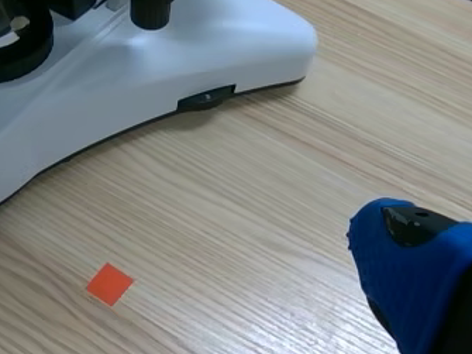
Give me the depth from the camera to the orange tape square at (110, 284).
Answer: 0.307 m
